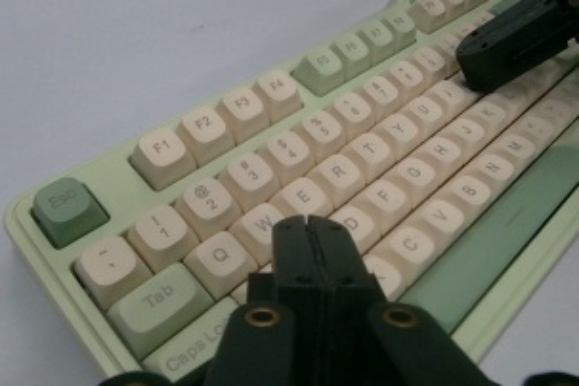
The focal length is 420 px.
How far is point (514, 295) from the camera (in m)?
0.140
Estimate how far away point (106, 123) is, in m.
0.205
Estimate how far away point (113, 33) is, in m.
0.248
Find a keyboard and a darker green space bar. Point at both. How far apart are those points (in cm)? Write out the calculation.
Keyboard: at (463, 176), depth ≈ 16.0 cm
Darker green space bar: at (453, 283), depth ≈ 13.5 cm
Gap in the image plane ≈ 4.1 cm
Depth gap = 16.0 - 13.5 = 2.5 cm
Total distance = sqrt(gap in the image plane^2 + depth gap^2) = sqrt(4.1^2 + 2.5^2) = 4.8 cm
